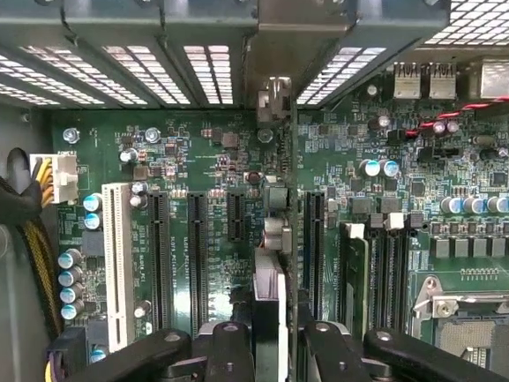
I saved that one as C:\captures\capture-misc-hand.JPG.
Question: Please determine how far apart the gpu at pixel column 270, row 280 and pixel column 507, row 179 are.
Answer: approximately 15.4 centimetres

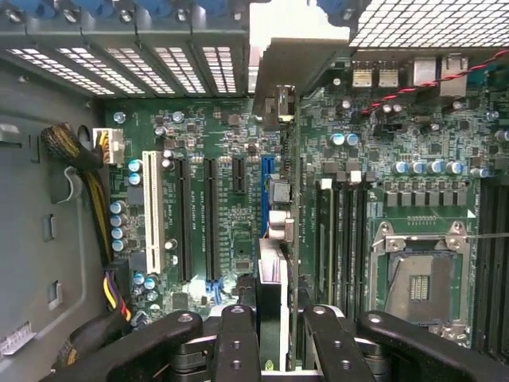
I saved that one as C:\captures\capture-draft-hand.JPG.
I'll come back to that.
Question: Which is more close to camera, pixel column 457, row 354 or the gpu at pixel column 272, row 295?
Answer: pixel column 457, row 354

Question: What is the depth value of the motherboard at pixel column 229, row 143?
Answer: approximately 22.6 centimetres

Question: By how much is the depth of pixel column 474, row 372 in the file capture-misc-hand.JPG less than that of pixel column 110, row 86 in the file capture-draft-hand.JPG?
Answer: 10.8 centimetres

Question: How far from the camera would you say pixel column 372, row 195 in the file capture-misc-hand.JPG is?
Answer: approximately 18.8 centimetres

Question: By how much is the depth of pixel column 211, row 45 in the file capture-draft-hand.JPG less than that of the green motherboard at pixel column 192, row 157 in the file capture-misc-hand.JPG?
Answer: 5.3 centimetres

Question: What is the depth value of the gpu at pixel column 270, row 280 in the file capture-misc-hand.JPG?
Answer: approximately 12.3 centimetres

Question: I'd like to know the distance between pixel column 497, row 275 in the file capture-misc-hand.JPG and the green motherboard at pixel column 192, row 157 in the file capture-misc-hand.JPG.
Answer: approximately 18.2 centimetres

